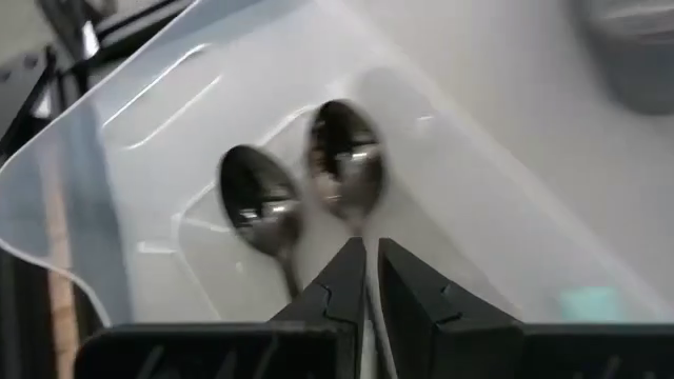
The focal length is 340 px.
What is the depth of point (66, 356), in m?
0.176
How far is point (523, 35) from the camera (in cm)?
17.0
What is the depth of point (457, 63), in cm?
17.4
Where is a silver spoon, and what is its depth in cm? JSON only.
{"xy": [260, 203], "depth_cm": 15.0}
